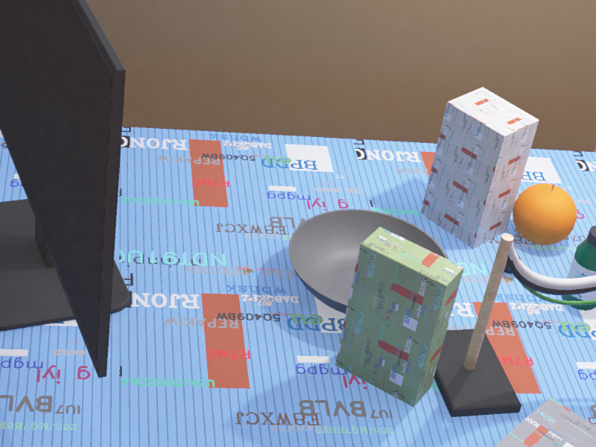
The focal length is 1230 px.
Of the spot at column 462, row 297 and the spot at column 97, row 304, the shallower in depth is the spot at column 97, row 304.
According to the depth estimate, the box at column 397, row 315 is 1.26 meters from the camera.
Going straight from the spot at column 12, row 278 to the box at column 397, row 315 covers 0.43 meters.
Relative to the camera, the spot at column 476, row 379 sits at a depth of 1.33 meters.
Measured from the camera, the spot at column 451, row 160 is 1.52 meters away.
